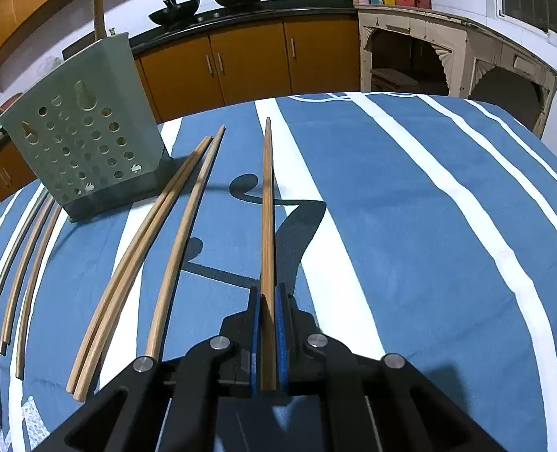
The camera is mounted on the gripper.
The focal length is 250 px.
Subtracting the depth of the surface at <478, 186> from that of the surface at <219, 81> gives nine hundred seventy-five millimetres.
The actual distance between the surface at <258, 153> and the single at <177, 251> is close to one hundred twenty-three millimetres.
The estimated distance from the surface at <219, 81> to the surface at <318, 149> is one thousand two hundred fourteen millimetres.
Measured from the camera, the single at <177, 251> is one hundred fifty-four millimetres away.
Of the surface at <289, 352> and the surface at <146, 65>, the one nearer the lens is the surface at <289, 352>.
